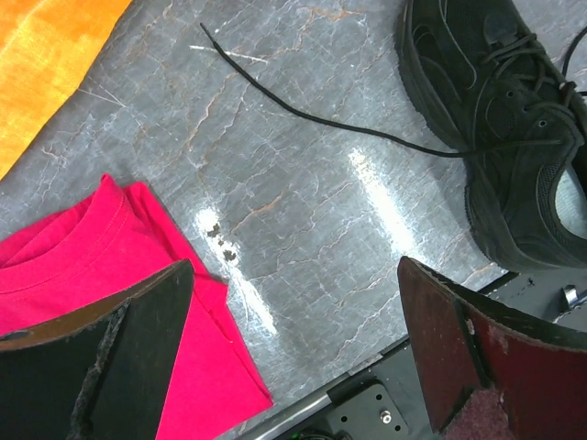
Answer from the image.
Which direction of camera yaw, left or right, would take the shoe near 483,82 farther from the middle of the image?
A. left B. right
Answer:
A
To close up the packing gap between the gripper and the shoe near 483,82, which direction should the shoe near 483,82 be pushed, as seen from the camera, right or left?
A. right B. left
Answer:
B
